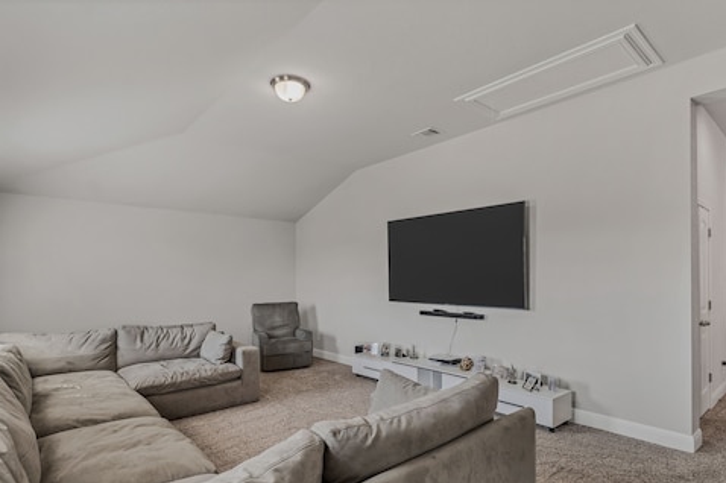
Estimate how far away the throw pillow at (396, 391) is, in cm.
195.4
